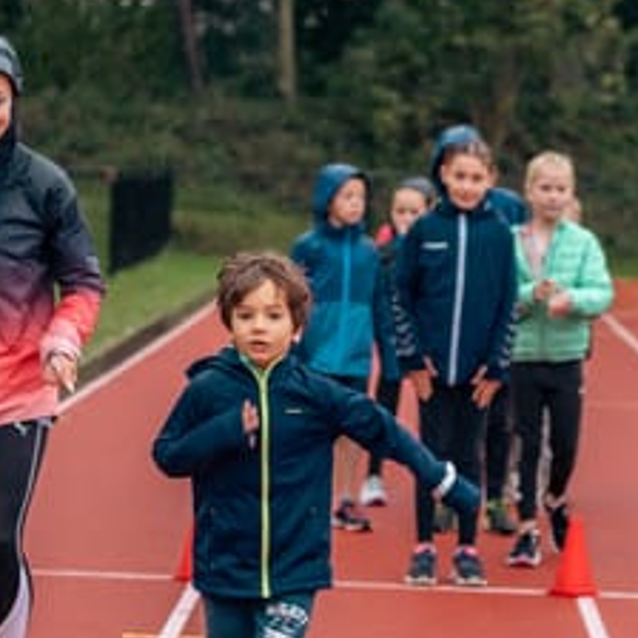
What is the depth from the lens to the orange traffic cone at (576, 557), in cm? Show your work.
Opposite edges: (573, 515), (573, 600)
Actual size across the view ≈ 35.8 cm
Size in pixels = 600 - 515 = 85 px
Focal length ≈ 2780 px
Depth = focal length · actual size / size in pixels = 2780 · 35.8 / 85 = 1170.9 cm
